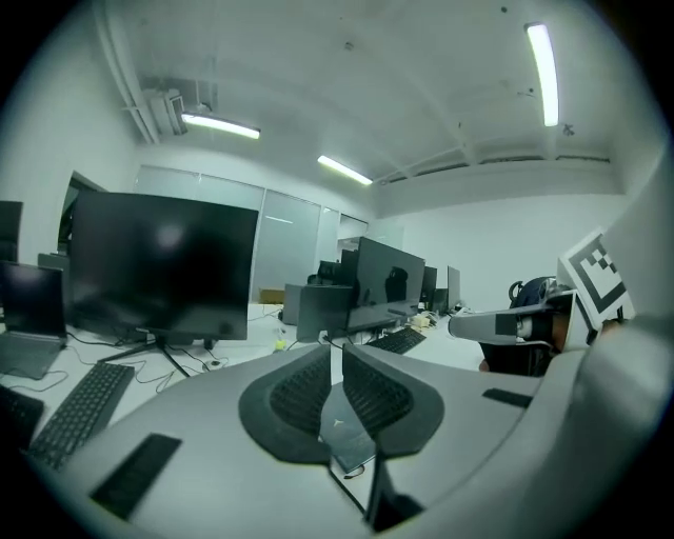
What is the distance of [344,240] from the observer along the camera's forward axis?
13.338 ft

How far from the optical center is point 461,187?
107.64 inches

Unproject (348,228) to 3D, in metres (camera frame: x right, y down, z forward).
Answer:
(0.310, -0.974, 4.108)

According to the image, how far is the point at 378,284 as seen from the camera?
688 mm

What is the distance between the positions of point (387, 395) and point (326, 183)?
403.0cm

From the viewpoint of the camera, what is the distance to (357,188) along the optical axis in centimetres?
408.6

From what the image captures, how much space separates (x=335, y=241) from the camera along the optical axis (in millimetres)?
3799

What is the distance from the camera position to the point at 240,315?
1.314 feet

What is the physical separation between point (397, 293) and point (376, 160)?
3832mm

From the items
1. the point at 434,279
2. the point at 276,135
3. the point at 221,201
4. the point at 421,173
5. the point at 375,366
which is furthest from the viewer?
the point at 421,173

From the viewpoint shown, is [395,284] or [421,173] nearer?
[395,284]

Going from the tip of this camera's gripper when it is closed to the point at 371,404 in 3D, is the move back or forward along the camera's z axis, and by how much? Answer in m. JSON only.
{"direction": "back", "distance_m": 0.036}

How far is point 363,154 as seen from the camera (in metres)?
3.266

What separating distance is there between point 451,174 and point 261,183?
13.512 feet

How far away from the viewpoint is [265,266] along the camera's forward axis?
293.3 cm

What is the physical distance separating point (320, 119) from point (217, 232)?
3.350 metres

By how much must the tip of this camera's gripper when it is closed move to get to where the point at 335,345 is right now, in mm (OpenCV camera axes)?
(-11, 305, 565)

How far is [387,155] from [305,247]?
8.988 ft

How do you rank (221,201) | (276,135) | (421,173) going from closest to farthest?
(221,201) < (276,135) < (421,173)

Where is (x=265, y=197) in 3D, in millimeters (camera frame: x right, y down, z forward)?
(-1354, -1330, 2813)

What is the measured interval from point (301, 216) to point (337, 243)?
1078mm

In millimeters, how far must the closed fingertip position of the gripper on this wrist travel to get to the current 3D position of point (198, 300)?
437

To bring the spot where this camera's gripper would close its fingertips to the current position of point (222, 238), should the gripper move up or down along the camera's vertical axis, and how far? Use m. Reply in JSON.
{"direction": "up", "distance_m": 0.125}

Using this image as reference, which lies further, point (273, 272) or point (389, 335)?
point (273, 272)

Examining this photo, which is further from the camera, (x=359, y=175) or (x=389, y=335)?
(x=359, y=175)

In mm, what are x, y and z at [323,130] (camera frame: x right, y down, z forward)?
(-247, -2745, 2649)

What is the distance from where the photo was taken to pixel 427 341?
785 mm
